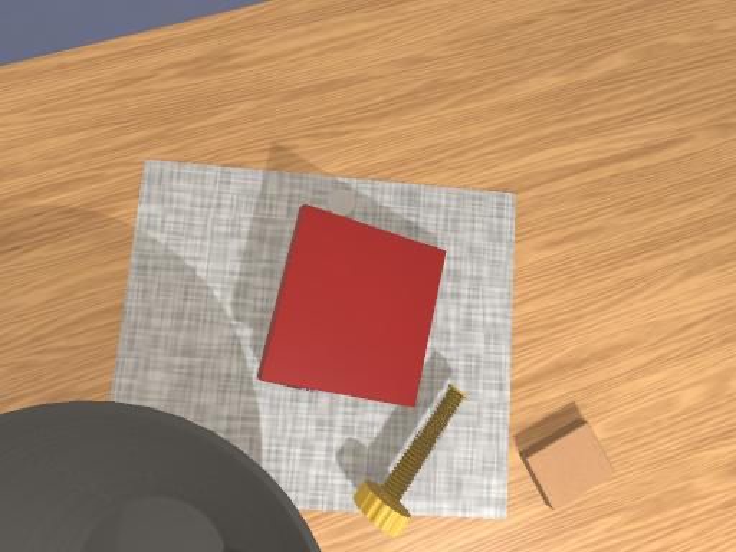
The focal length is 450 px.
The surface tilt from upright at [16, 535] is 42°.
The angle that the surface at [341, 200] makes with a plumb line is 90°.
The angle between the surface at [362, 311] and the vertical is 71°.
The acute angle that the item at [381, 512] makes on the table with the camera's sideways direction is 54°.
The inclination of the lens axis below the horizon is 81°.
